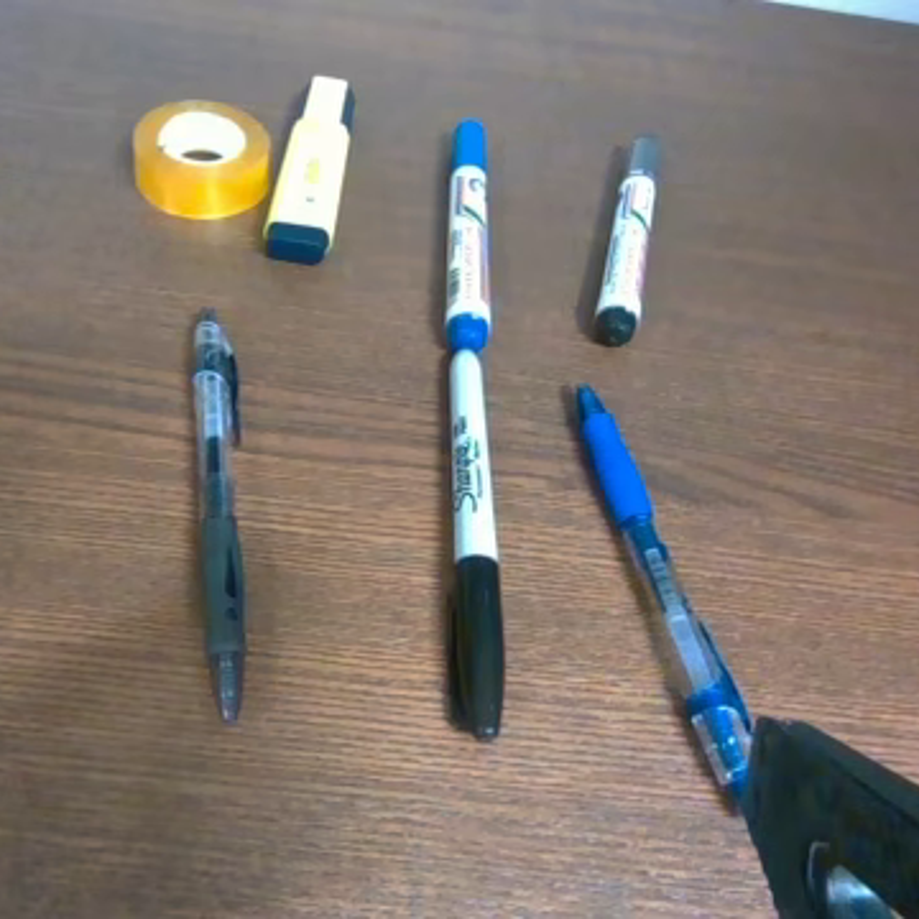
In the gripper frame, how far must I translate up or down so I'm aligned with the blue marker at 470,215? up 0.9 inches
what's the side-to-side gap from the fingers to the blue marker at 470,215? right 1.8 inches
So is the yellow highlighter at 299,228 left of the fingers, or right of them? left
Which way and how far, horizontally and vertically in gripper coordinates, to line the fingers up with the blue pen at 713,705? right 3.7 inches and down 3.1 inches
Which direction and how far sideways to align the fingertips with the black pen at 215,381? left 1.8 inches
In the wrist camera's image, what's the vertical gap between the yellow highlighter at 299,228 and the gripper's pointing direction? up 0.8 inches
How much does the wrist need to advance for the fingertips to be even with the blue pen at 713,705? 3.9 inches
